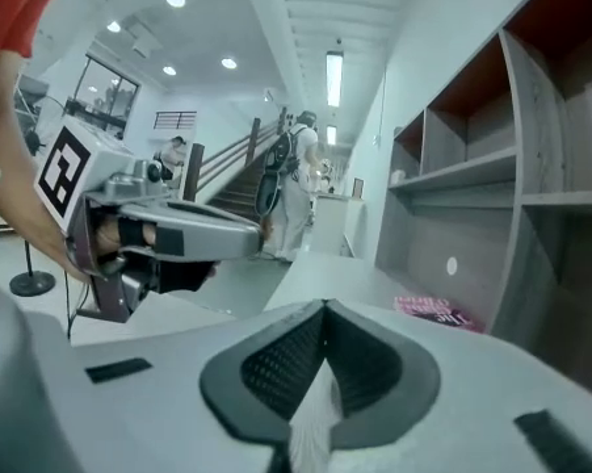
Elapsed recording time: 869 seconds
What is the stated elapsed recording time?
869 seconds
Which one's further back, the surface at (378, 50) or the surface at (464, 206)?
The surface at (378, 50).
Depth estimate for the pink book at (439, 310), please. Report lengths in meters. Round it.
0.4m.
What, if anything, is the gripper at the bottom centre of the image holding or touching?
A white, thin-looking object
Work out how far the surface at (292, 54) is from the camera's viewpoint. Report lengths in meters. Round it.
1.9m.
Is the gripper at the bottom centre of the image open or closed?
Closed or nearly closed
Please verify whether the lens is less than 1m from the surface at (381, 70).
No.
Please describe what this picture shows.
The picture shows a wrist-level view of a gripper above a pale surface beside grey shelving, with a second hand-held device bearing a square black-and-white marker on the left and people near a staircase in the background.
